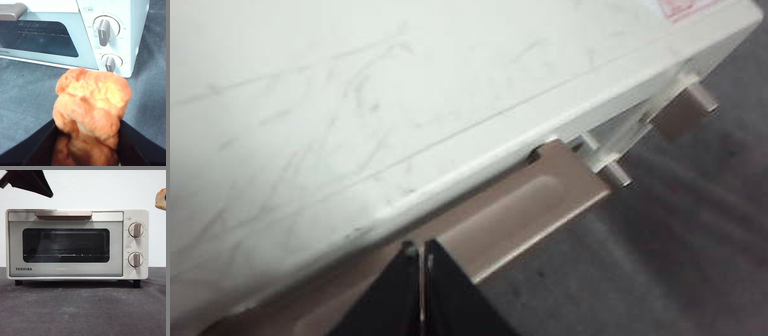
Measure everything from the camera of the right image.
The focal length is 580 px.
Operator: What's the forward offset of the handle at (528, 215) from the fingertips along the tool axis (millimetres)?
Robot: 57mm
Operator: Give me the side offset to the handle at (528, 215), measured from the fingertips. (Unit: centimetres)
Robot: 3.3cm right
